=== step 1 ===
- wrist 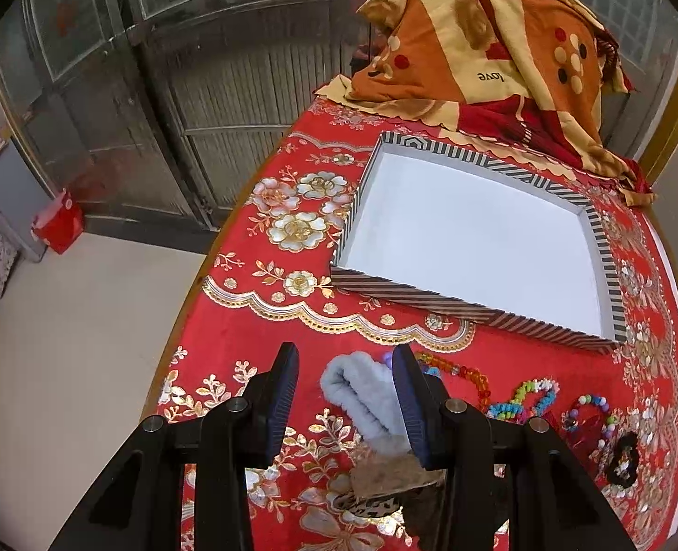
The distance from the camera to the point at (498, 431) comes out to 6.7 centimetres.
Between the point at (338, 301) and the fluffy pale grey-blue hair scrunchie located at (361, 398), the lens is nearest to the fluffy pale grey-blue hair scrunchie located at (361, 398).
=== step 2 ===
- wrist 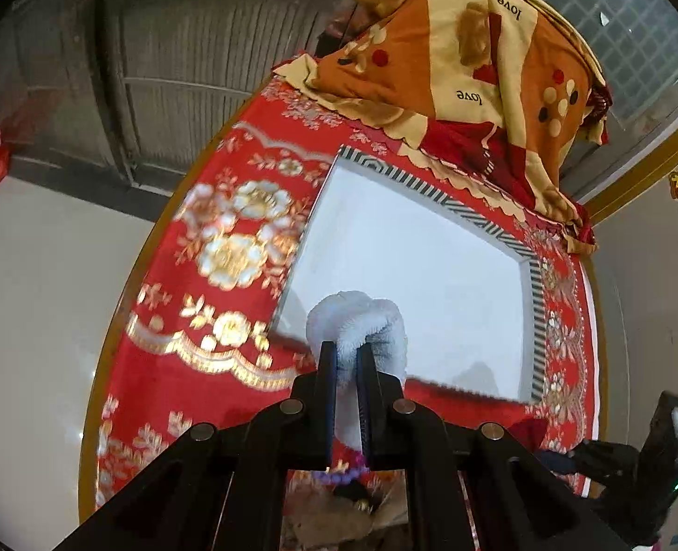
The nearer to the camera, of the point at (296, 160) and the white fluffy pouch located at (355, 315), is the white fluffy pouch located at (355, 315).
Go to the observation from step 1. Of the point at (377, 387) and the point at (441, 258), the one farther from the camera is the point at (441, 258).
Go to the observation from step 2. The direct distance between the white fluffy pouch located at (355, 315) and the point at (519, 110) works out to 53.4 centimetres.
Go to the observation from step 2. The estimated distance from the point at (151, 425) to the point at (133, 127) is 111.3 centimetres.
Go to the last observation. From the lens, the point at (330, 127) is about 37.5 centimetres away.
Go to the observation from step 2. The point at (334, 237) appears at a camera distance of 29.7 centimetres.
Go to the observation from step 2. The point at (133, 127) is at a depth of 78.1 centimetres.
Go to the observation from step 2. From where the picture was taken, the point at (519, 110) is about 39.1 centimetres away.
